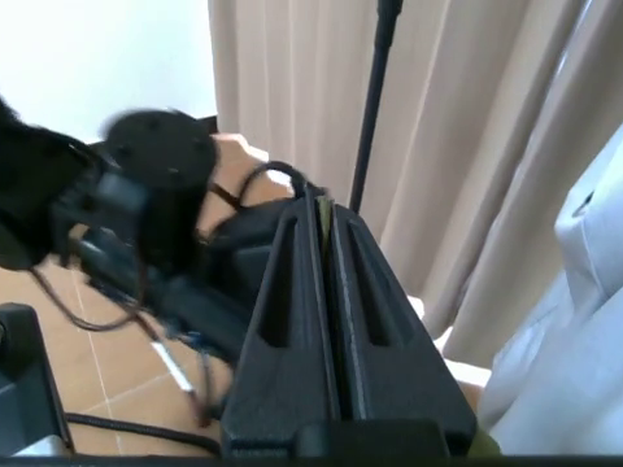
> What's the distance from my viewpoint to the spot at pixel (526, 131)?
71.1 cm
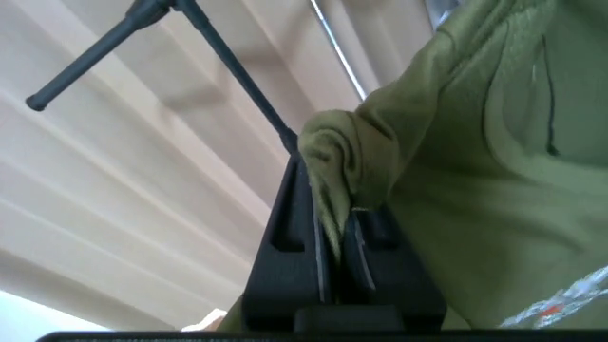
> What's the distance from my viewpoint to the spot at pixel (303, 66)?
71.7 cm
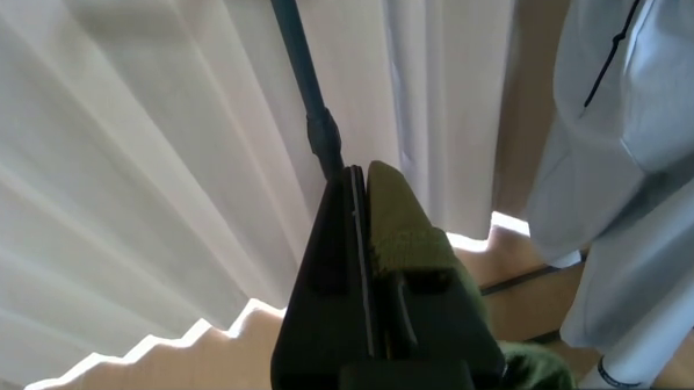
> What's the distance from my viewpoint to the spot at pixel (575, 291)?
105.0 cm
